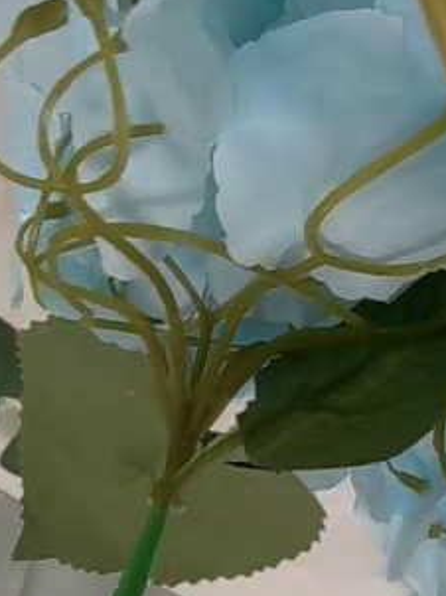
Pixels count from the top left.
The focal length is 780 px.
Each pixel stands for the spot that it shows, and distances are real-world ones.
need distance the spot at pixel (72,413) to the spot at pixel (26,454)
Around 0.023 meters.
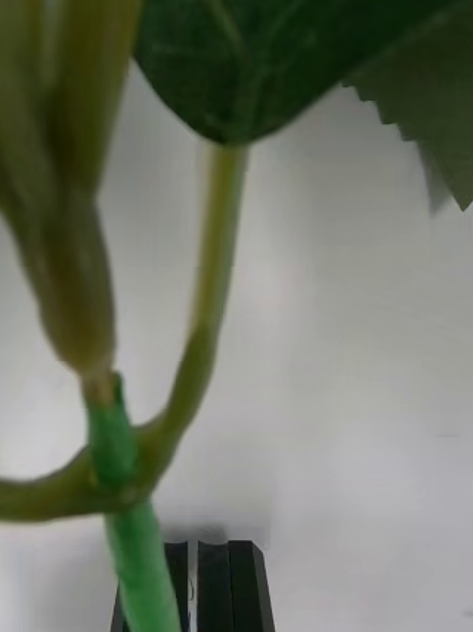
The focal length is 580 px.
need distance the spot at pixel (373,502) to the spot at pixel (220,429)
Around 0.033 meters.
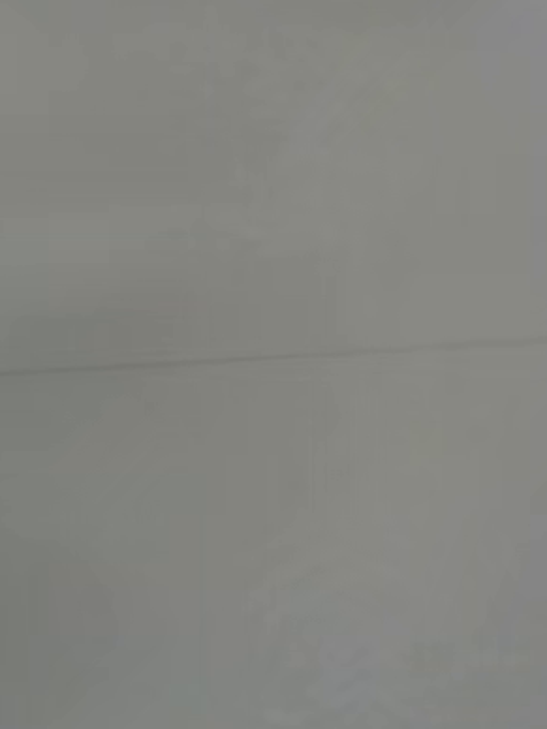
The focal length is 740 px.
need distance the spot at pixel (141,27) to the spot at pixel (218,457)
Around 0.294 meters.
